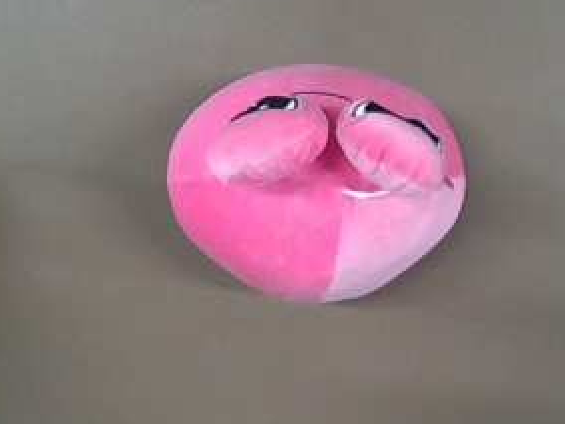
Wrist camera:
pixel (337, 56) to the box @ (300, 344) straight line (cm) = Not in this picture.
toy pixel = (319, 182)
